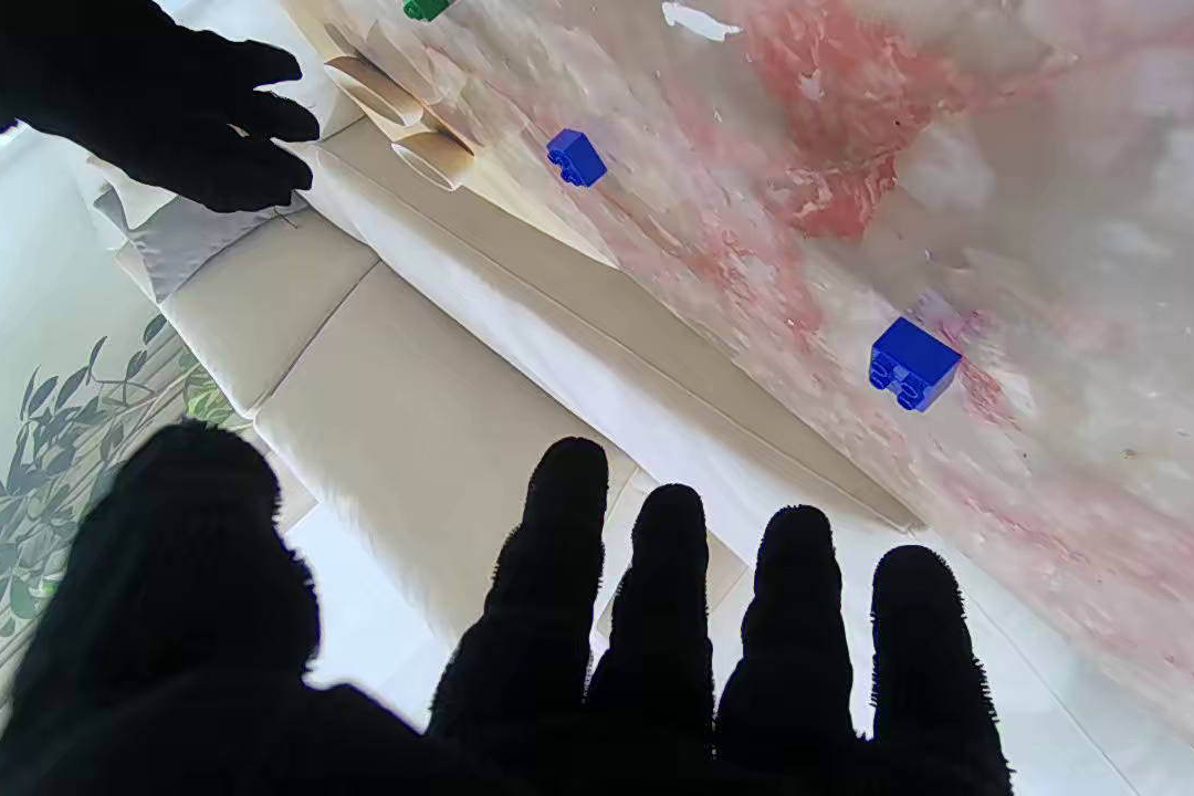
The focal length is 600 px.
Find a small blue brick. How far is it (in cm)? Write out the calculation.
Pixel: (913, 360)
Endpoints: (874, 343), (944, 389)
Size in pixels = √((944 − 874)² + (389 − 343)²) = 84 px
Physical size ≈ 3.4 cm
Distance = focal length × physical size / size in pixels = 600 × 3.4 / 84 = 24.3 cm
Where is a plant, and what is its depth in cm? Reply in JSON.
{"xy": [88, 412], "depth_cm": 75.4}
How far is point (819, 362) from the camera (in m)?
0.37
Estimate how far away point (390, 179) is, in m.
0.68
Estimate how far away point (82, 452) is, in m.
0.75
